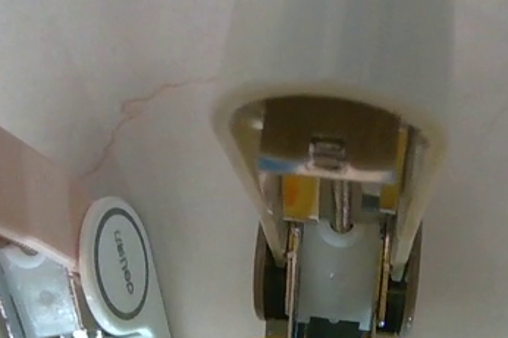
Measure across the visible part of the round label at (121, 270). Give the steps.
True size ≈ 2.0 cm
Endpoints: (121, 209), (121, 318)
Size in the image = 318 − 209 = 109 px
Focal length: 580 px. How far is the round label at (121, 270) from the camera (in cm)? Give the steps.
Depth = focal length × true size ÷ size in the image = 580 × 2.0 ÷ 109 = 10.6 cm
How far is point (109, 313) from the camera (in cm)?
10.0
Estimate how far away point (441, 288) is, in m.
0.118
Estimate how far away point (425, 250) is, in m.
0.117
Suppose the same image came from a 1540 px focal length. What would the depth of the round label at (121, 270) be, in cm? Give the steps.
Depth = focal length × true size ÷ size in the image = 1540 × 2.0 ÷ 109 = 28.3 cm
